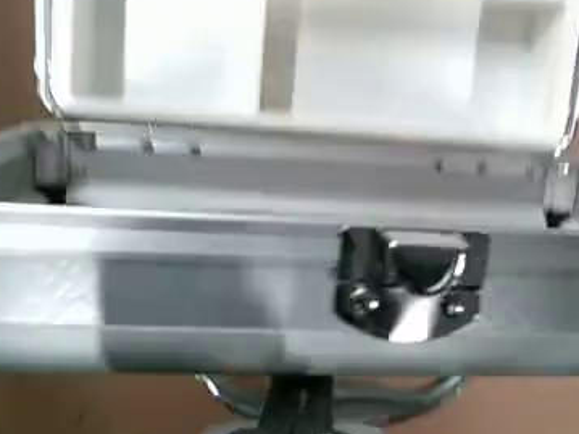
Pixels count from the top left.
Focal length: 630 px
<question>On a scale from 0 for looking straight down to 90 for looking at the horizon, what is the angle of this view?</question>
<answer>19 degrees</answer>
